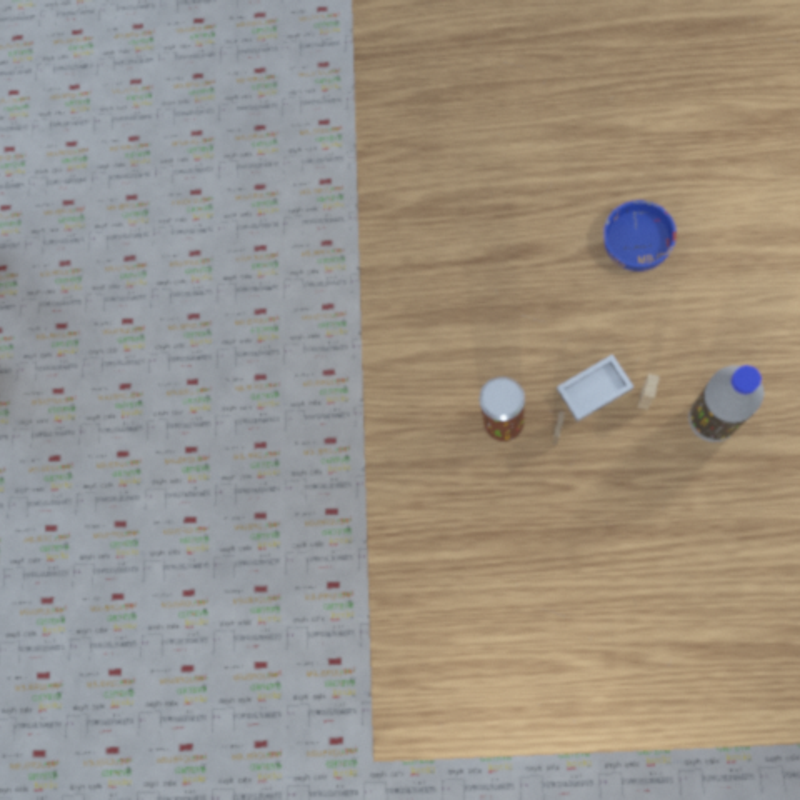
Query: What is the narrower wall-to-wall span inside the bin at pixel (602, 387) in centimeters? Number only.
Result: 3.8
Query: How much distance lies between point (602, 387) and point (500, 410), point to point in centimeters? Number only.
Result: 19.2
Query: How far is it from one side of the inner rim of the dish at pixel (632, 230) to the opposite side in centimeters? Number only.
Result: 8.8
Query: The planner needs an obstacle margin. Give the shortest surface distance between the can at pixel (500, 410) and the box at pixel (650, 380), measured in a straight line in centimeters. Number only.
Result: 14.8
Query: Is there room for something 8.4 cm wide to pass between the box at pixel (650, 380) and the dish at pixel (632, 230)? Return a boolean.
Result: True
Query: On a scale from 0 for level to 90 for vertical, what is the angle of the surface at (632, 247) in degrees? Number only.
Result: 0
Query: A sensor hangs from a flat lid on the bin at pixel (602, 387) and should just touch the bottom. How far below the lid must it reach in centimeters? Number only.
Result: 1.2
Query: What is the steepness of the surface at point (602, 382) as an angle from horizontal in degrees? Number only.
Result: 1
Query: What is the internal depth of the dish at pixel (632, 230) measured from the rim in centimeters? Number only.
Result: 2.1
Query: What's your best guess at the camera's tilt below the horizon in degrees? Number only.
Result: 74
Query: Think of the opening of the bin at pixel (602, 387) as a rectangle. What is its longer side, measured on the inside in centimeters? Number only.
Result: 7.2
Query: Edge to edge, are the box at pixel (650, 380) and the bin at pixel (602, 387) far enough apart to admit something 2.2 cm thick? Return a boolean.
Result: False
